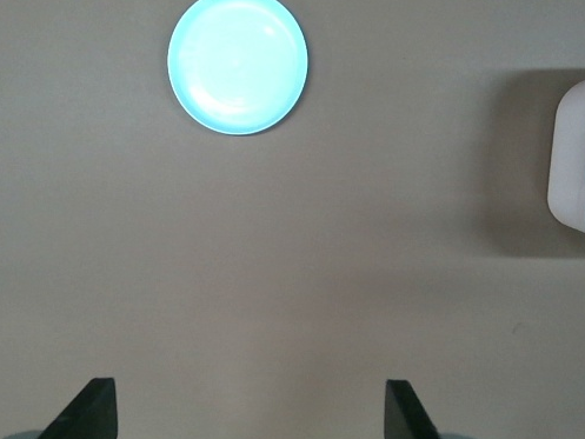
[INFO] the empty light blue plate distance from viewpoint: 61.4cm
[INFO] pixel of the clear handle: not in this picture
